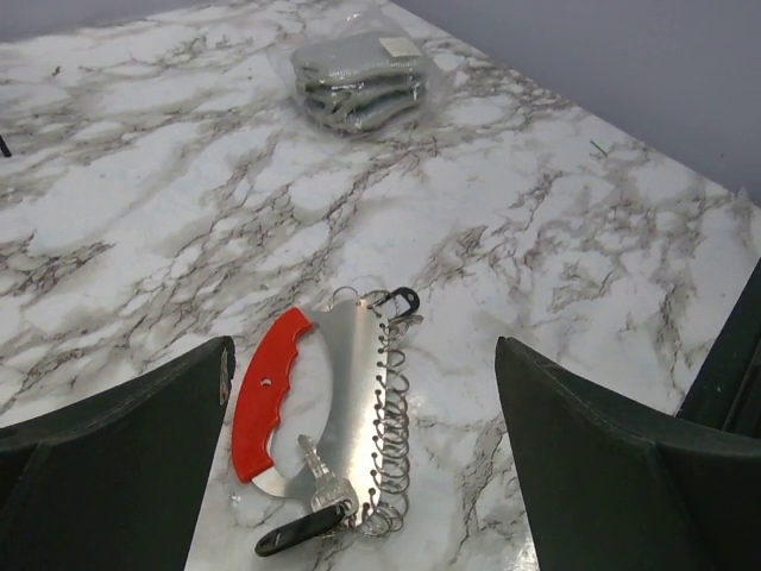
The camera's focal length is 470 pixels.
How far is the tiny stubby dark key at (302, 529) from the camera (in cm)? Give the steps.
Actual span ≈ 4.9 cm
Opposite edges: (254, 550), (345, 511)
Span in the image = √((345 - 254)² + (550 - 511)²) = 99 px
Distance = focal length × actual span / span in the image = 470 × 4.9 / 99 = 23.3 cm
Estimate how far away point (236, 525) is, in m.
0.245
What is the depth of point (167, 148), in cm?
42.3
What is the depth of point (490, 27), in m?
0.681
